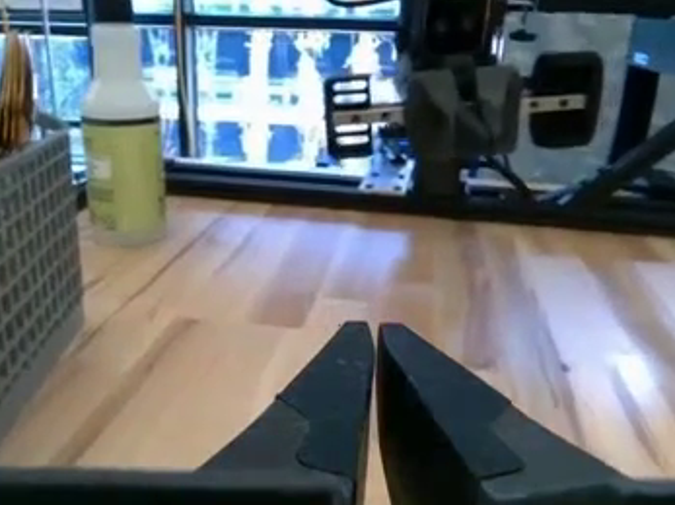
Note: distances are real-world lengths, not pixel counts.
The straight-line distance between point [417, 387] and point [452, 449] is 0.015 metres.
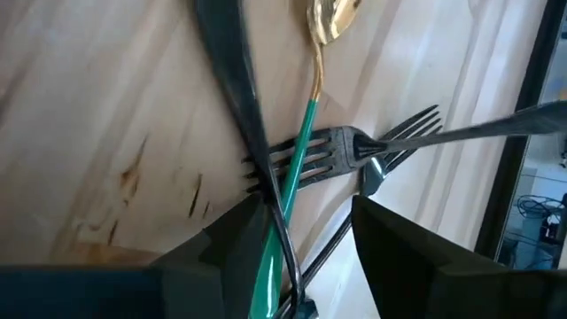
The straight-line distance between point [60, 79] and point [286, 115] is 0.074 metres.
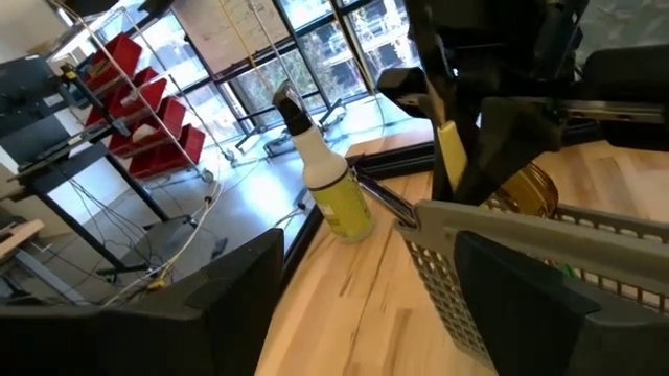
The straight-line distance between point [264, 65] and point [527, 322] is 3.658 metres.
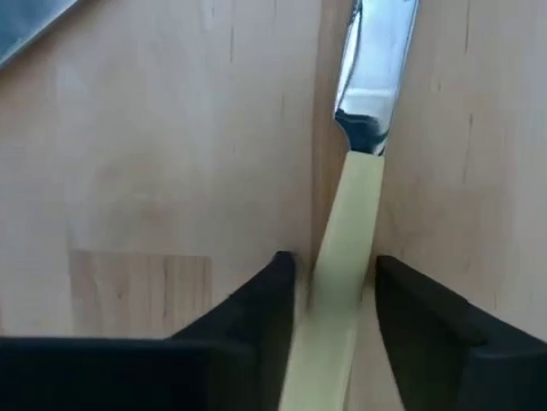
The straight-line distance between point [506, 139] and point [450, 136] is 0.015 metres.
